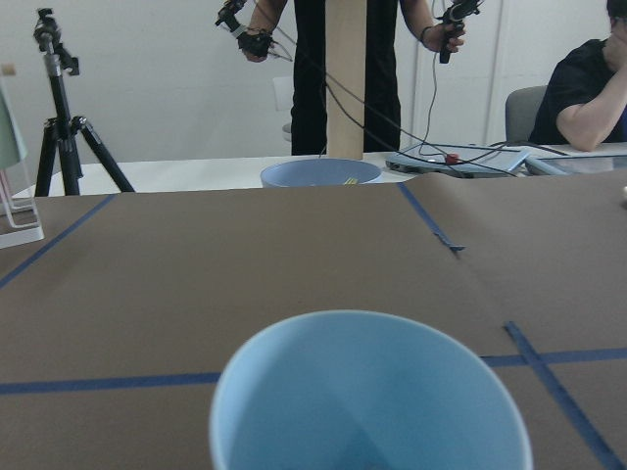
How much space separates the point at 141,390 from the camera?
0.311 m

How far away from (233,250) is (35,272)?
0.217 m

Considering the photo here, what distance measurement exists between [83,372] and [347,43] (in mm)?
984

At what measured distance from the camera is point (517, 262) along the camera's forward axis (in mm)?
454

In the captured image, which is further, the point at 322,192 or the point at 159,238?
the point at 322,192

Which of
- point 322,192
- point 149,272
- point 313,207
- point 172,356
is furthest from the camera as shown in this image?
point 322,192

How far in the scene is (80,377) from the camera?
328 millimetres

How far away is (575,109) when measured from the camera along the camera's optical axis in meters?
1.120

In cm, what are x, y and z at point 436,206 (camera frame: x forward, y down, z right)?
(63.2, -4.4, 17.0)

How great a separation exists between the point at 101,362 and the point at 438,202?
1.555 ft

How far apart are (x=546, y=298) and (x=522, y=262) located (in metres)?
0.070

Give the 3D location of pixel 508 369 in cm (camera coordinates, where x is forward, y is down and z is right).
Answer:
(30.7, 8.9, 13.1)

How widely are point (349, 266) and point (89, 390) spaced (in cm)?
26.0

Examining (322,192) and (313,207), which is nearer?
(313,207)

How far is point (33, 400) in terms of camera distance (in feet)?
1.005

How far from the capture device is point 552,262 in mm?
449

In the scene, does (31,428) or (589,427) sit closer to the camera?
(589,427)

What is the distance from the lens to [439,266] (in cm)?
45.9

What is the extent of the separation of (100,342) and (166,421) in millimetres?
122

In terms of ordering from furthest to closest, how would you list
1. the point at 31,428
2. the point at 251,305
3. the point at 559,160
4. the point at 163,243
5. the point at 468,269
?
1. the point at 559,160
2. the point at 163,243
3. the point at 468,269
4. the point at 251,305
5. the point at 31,428

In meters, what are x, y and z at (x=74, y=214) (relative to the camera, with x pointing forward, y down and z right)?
(0.668, -0.033, -0.350)

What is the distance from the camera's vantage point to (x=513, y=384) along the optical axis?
29.3 centimetres

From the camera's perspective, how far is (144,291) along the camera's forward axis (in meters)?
0.448
